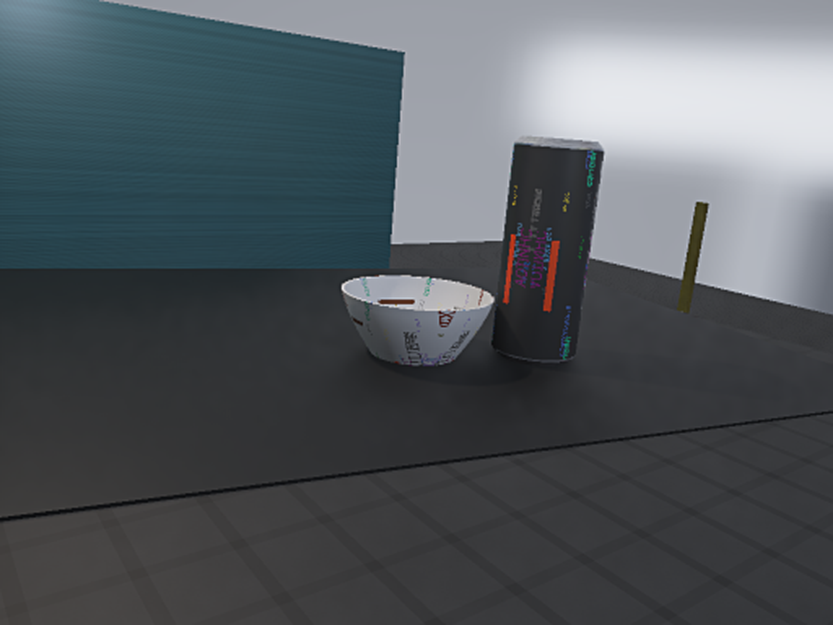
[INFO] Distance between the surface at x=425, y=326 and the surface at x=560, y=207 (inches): 4
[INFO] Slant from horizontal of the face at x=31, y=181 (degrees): 90
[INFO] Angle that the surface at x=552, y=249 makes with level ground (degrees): 90
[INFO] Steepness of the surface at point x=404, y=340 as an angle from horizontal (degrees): 61
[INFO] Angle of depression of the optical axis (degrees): 14
